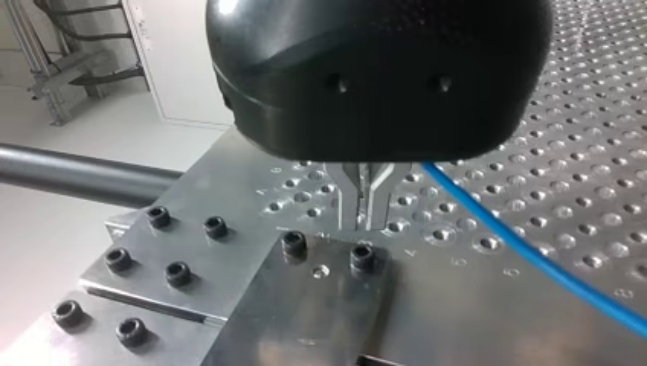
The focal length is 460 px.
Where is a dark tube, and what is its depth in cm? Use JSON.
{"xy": [81, 177], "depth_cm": 31.6}
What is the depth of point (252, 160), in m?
0.264
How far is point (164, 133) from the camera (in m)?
1.694
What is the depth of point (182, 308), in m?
0.180
